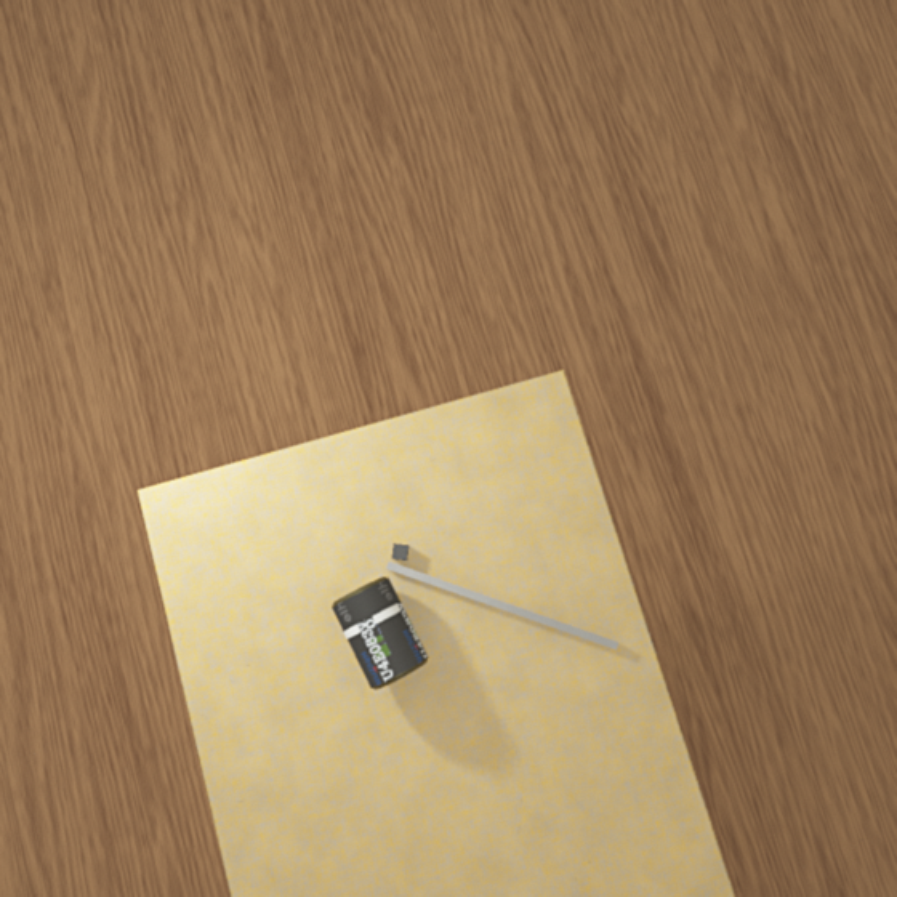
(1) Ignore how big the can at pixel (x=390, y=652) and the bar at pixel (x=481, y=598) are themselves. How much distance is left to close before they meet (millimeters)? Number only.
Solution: 13
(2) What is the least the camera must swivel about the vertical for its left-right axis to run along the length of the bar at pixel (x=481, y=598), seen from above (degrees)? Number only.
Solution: 19
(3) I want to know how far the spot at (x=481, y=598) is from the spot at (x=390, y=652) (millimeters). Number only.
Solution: 134
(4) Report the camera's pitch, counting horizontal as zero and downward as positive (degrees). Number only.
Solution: 80
